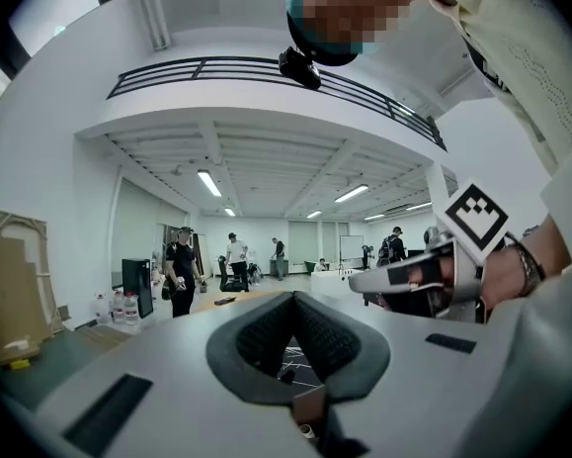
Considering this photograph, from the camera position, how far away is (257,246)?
19.863 feet

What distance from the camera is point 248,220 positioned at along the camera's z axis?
610.0 cm

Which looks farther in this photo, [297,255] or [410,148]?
[297,255]

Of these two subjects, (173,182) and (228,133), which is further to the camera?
(173,182)

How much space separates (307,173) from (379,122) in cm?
173.9

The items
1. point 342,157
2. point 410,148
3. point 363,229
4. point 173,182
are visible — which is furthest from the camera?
point 363,229

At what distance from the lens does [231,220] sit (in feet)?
19.593

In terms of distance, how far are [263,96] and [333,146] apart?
4.282 ft

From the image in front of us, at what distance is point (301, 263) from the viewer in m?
5.783

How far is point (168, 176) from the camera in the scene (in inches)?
116.51

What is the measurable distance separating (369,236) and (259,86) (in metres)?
5.847

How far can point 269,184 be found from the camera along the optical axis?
3643mm

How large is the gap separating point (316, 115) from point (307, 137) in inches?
25.04

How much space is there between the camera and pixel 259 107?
118.0 cm

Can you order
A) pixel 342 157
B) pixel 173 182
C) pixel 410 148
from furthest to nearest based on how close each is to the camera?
pixel 173 182
pixel 342 157
pixel 410 148

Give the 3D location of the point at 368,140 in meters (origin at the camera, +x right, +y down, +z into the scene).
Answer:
(1.029, -1.100, 1.531)

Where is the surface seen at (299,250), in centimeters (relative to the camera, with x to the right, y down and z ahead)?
(54.1, 86.1, 581.7)

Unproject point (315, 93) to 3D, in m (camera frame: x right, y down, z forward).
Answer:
(0.322, -1.555, 1.320)

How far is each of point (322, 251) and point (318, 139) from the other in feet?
14.204

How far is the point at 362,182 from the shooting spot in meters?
3.295

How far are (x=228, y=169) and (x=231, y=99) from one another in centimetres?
184.2

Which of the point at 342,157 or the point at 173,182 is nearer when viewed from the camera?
the point at 342,157

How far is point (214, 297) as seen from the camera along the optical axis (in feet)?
5.681
